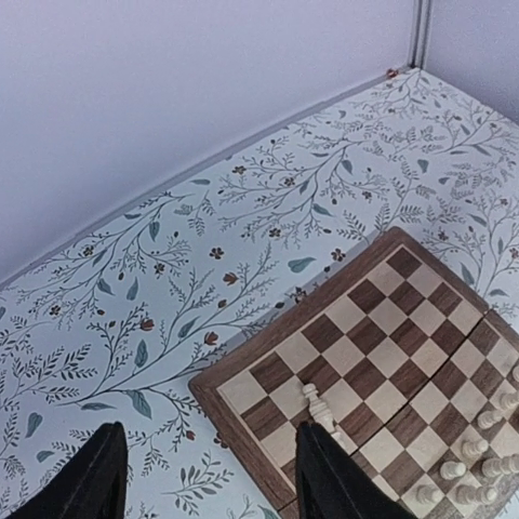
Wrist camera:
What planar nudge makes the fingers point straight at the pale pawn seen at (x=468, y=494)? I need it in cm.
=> Right: 20.8 cm, then down: 17.6 cm
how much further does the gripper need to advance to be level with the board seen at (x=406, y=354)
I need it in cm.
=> 17.0 cm
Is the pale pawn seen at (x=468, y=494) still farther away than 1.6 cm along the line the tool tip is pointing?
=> Yes
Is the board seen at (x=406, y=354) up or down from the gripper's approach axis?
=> Down
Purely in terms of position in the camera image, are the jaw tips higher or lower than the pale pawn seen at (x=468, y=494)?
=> Higher
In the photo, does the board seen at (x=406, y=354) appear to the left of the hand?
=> No
